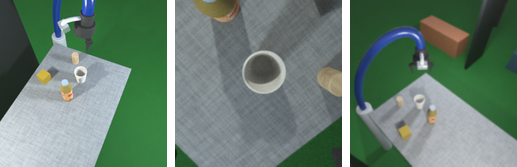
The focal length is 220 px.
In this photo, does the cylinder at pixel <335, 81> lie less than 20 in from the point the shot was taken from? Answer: Yes.
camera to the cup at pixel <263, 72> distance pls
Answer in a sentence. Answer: I'd say 16.7 in.
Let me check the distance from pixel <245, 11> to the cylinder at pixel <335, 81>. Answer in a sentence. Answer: I get 8.0 in.
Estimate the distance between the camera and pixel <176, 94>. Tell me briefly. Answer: Around 17.0 in.
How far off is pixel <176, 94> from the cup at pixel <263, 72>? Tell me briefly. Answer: Somewhere around 7.1 in.
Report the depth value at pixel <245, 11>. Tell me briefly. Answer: 15.9 in, roughly.
